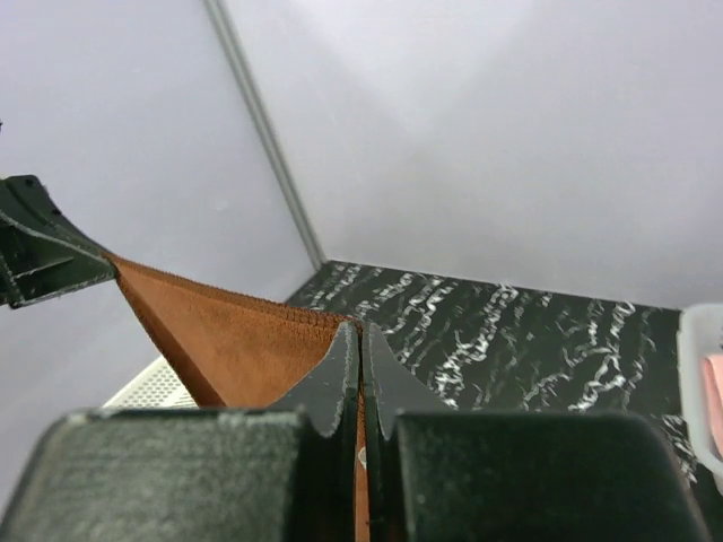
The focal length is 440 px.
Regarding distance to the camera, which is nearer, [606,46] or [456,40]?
[606,46]

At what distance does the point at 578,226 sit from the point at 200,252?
2.503 feet

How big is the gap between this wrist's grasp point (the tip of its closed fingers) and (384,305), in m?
0.832

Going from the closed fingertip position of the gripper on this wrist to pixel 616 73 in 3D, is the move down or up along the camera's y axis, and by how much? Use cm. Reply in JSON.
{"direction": "up", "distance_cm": 29.1}

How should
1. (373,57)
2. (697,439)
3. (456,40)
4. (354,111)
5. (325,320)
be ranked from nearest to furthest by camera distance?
(325,320) → (697,439) → (456,40) → (373,57) → (354,111)

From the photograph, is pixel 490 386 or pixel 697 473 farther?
pixel 490 386

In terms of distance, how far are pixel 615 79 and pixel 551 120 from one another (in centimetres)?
9.9

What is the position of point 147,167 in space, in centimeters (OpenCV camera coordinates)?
(-42.8, -21.2, 86.1)

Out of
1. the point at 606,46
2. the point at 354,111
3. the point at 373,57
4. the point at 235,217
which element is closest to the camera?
the point at 606,46

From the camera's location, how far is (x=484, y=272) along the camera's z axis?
937 millimetres

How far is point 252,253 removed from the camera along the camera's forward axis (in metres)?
1.081

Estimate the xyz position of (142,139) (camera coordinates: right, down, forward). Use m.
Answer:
(-0.430, -0.263, 0.845)

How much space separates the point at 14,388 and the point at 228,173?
1.877ft

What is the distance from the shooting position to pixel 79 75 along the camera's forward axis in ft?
2.460

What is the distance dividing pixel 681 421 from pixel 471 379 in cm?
29.1

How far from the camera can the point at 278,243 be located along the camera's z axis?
1.134 meters

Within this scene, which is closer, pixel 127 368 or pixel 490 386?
pixel 490 386

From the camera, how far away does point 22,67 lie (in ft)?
2.264

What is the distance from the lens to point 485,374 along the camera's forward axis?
0.742 metres

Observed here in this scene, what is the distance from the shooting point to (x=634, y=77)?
1.895ft

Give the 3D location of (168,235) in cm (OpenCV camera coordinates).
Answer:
(-40.9, -8.4, 91.5)

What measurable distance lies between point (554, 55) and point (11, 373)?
39.16 inches

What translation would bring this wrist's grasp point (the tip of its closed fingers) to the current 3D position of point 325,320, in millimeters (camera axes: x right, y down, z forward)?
(-13, -3, 20)

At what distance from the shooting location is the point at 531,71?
0.646 m

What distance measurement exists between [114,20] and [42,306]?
0.520 metres

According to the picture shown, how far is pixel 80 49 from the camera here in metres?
0.745

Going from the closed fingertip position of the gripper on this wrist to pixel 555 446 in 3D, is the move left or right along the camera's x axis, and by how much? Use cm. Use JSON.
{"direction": "right", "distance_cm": 1.6}
